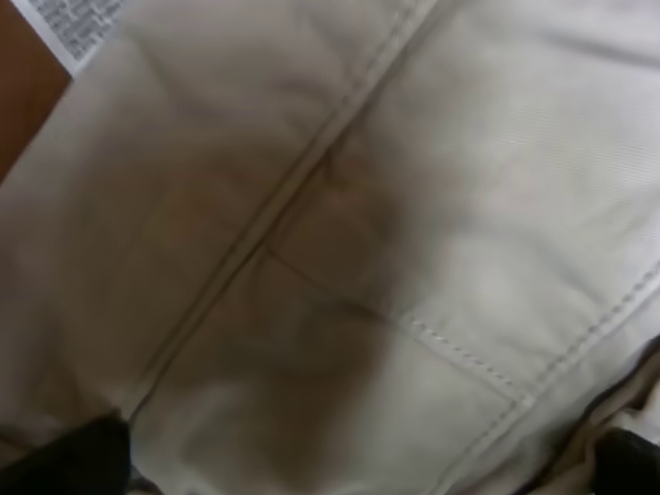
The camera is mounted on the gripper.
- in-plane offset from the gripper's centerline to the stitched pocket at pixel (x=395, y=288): 0.6 cm right, 2.9 cm up
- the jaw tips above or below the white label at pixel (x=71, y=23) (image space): below
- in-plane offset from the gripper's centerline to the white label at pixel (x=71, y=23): 5.0 cm left, 7.4 cm up
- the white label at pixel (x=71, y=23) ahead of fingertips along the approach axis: 2.4 cm
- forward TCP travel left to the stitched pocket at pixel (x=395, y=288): 1.1 cm
